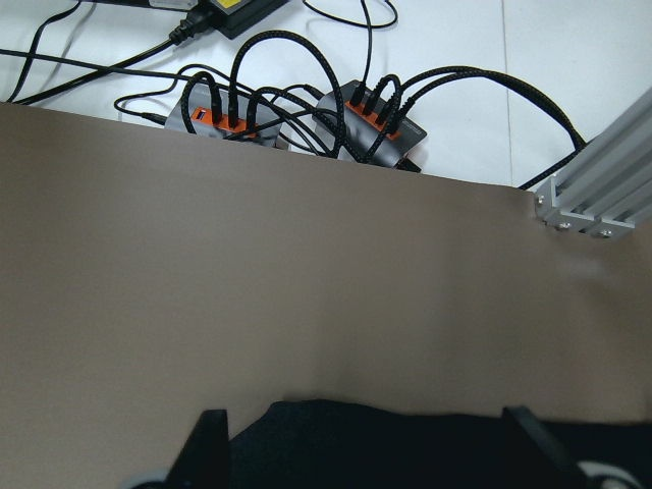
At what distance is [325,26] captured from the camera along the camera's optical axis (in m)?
0.51

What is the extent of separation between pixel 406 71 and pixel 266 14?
0.16 m

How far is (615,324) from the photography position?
1.084ft

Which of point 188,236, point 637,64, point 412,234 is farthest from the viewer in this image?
point 637,64

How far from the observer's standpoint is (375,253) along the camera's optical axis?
328 mm

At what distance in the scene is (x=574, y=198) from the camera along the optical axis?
32.3cm

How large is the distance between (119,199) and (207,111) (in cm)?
12.6

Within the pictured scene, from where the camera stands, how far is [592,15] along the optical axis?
0.58 metres

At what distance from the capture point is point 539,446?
118 millimetres

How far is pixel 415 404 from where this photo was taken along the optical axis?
28.9 cm

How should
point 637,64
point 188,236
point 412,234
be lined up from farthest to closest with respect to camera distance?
point 637,64, point 412,234, point 188,236

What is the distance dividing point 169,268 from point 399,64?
332mm

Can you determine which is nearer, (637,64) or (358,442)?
(358,442)

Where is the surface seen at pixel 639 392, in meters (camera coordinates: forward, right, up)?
(0.313, 0.208, -0.097)

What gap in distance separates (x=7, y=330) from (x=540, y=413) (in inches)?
12.85

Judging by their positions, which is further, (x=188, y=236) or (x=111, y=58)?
(x=111, y=58)

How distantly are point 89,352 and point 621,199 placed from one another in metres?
0.36

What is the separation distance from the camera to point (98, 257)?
0.30m

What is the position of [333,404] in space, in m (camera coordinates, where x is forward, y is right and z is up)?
(0.276, 0.004, -0.092)

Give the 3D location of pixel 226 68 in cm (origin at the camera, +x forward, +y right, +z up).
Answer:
(46.3, -9.8, 17.4)

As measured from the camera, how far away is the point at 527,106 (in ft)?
1.62

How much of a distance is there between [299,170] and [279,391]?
0.16 m
